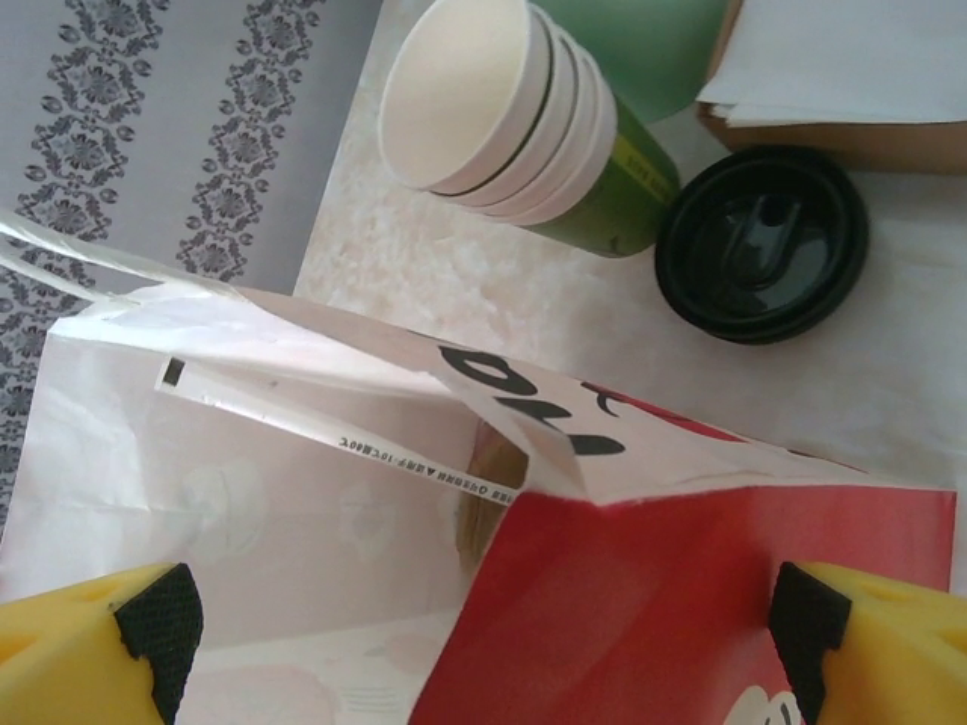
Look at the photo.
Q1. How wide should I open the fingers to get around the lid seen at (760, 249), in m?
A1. That'd be about 0.089 m.

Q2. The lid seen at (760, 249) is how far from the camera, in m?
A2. 0.277 m, roughly.

